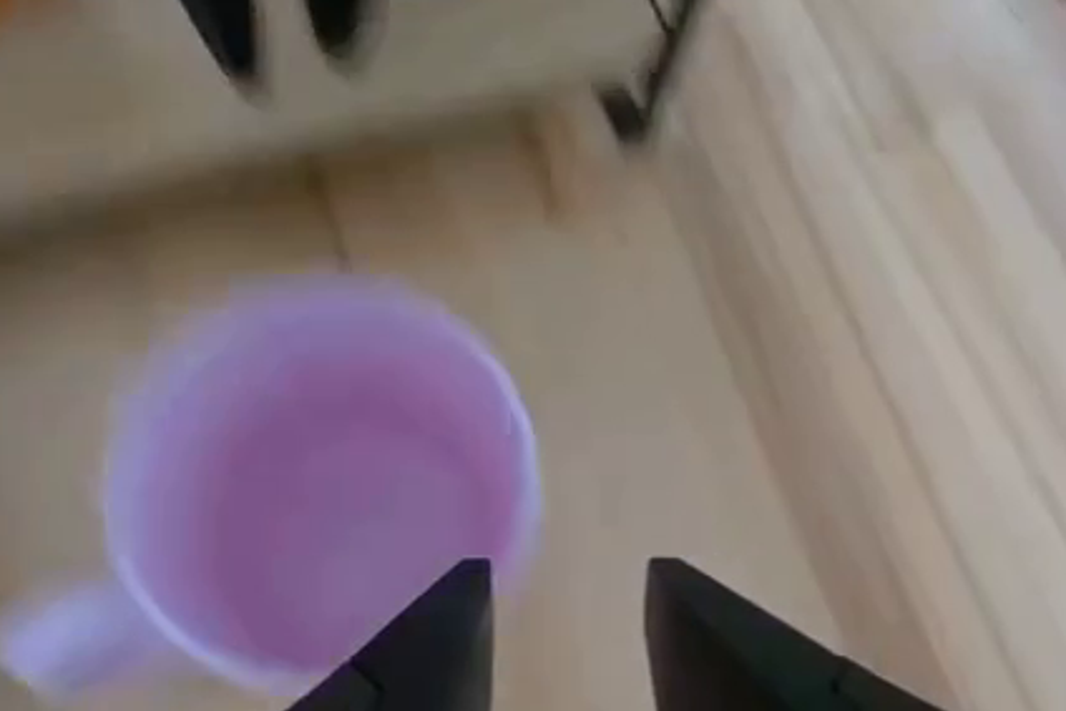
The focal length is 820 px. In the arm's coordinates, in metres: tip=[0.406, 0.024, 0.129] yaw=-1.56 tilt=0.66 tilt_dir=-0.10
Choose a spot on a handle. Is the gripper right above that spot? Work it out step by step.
Handle: pixel (76, 644)
Spot straight below the gripper: (498, 651)
Offset right in the image ~ -0.092 m
Offset up in the image ~ -0.004 m
Image right, in the arm's axes = (cos(yaw), sin(yaw)) = (cos(-1.56), sin(-1.56)) = (0.011, -1.000)
Image up, in the arm's axes = (-sin(yaw), cos(yaw)) = (1.000, 0.011)
Move = offset right * image right + offset up * image up = -0.092 * (0.011, -1.000) + (-0.004) * (1.000, 0.011) = (-0.005, 0.092) m
Target = tip + move = (0.406, 0.024) + (-0.005, 0.092) = (0.401, 0.116) m
Distance to move = sqrt((-0.005)**2 + 0.092**2) = 0.092 m
Lined up (within 0.02 m)? 0.092 >= 0.02, so no
